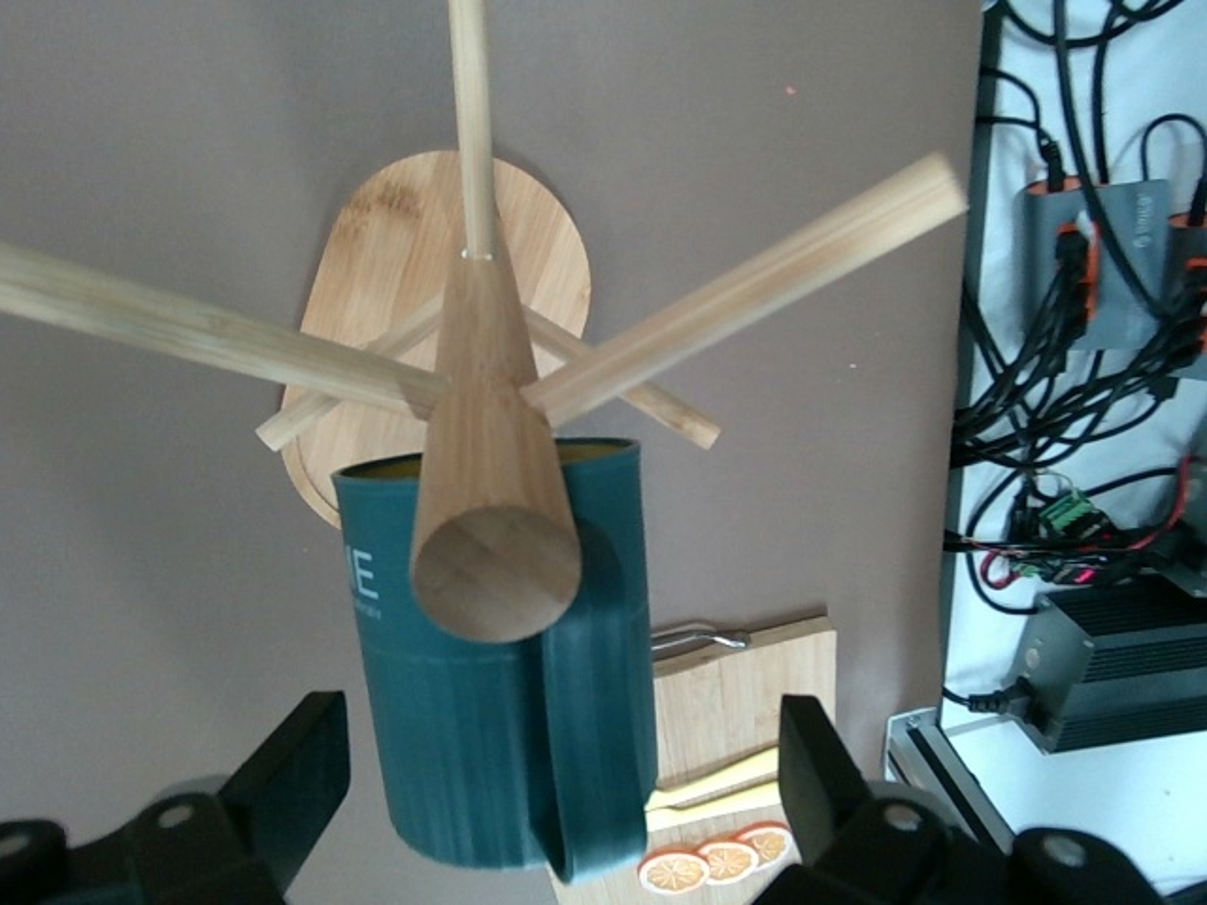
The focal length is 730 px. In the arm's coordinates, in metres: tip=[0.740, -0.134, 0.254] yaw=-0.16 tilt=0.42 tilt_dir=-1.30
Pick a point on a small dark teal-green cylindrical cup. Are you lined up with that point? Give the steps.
Small dark teal-green cylindrical cup: pixel (517, 749)
Where the gripper would land: (563, 736)
Gap right in the picture ~ -0.011 m
Gap up in the picture ~ 0.002 m
Picture right, in the arm's axes = (cos(yaw), sin(yaw)) = (cos(-0.16), sin(-0.16)) = (0.987, -0.159)
Picture up, in the arm's axes = (-sin(yaw), cos(yaw)) = (0.159, 0.987)
Move = gap right * picture right + gap up * picture up = -0.011 * (0.987, -0.159) + 0.002 * (0.159, 0.987) = (-0.011, 0.004) m
New position = tip + move = (0.740, -0.134) + (-0.011, 0.004) = (0.729, -0.130) m
Distance to move = sqrt((-0.011)**2 + 0.004**2) = 0.012 m
Lined up (within 0.02 m)? 0.012 < 0.02, so yes
